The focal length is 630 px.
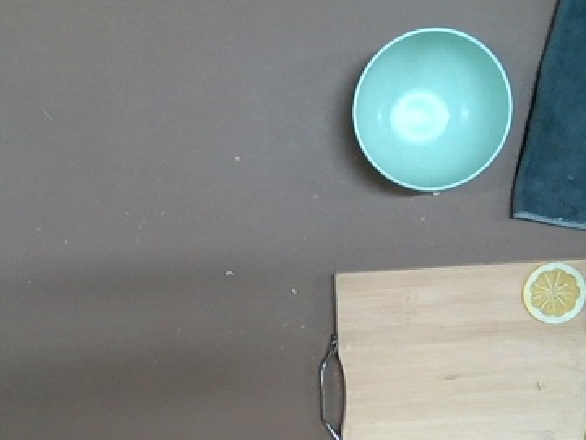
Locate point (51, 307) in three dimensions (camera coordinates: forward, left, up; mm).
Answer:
(597, 236, -85)

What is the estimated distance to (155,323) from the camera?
0.60 metres

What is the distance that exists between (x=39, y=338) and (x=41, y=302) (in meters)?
0.04

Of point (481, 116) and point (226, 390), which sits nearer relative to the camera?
point (481, 116)

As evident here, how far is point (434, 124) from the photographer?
23.10 inches

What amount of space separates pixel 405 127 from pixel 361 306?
0.17m

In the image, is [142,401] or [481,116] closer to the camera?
[481,116]

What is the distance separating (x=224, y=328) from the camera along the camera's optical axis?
603mm

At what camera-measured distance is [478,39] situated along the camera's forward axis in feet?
1.95

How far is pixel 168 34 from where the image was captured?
1.918ft

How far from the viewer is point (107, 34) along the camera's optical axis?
1.914ft

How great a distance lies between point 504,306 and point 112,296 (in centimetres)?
37.4

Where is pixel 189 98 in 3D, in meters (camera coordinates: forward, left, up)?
(0.589, 0.096, 0.112)

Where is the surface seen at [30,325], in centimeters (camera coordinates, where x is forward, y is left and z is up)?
(59.7, 25.8, -10.3)

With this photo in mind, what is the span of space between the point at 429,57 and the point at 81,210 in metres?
0.35

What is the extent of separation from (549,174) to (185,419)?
1.378 feet

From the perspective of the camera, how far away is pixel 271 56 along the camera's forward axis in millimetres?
589

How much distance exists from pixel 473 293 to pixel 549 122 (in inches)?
6.71

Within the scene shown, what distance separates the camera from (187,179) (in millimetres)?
593

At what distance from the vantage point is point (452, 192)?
1.980 ft
